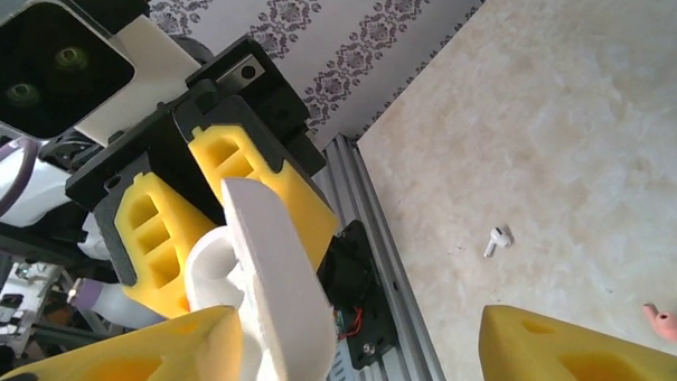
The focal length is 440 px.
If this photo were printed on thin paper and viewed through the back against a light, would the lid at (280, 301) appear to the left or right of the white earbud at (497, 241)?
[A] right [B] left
[A] right
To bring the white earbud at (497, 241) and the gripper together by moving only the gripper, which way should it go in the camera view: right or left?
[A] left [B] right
[B] right
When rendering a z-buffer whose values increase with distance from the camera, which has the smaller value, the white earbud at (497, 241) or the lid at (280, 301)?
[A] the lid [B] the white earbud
[A] the lid
